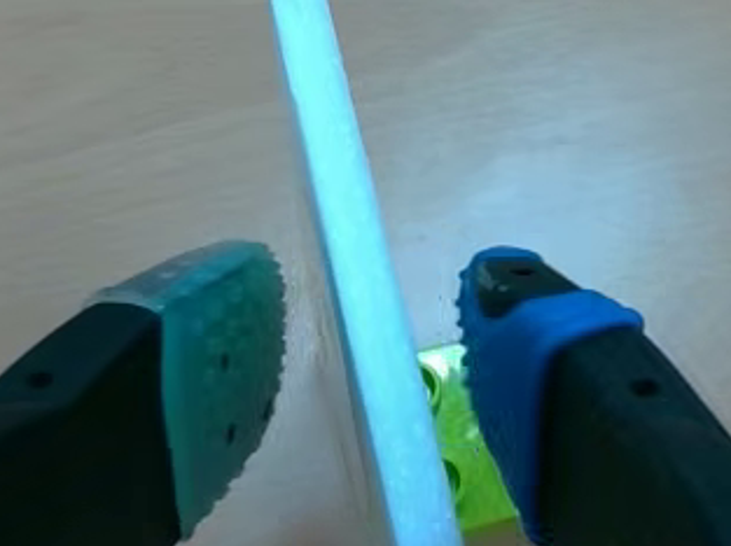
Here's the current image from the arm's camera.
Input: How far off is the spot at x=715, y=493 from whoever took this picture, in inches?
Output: The camera is 2.6 inches from the spot at x=715, y=493.
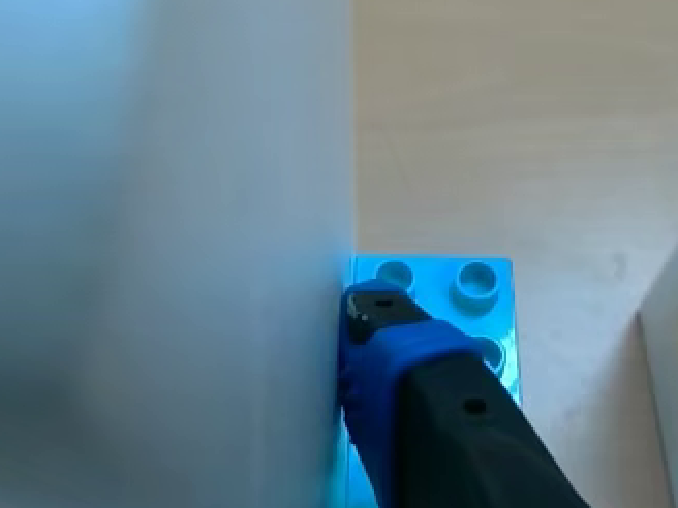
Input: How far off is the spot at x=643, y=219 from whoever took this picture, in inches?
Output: The camera is 8.4 inches from the spot at x=643, y=219.
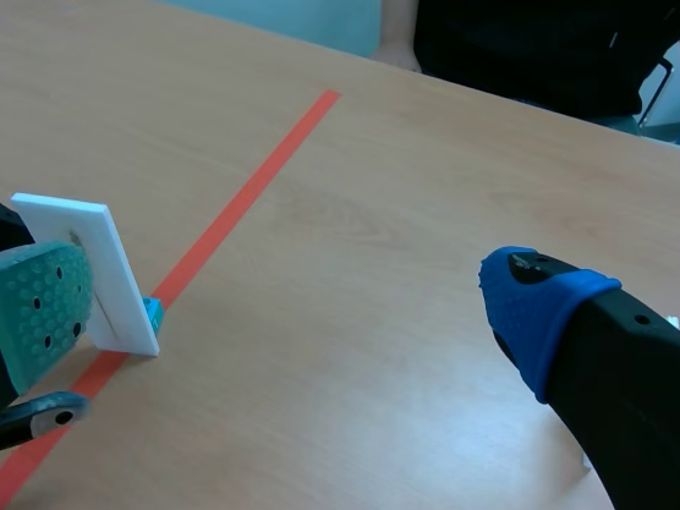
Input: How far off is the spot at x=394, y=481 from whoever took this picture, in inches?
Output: The camera is 12.1 inches from the spot at x=394, y=481.
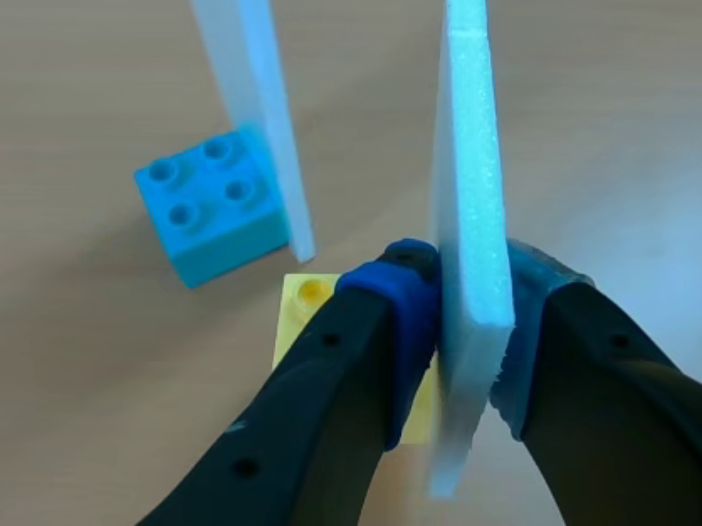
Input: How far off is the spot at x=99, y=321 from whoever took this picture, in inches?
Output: The camera is 7.4 inches from the spot at x=99, y=321.
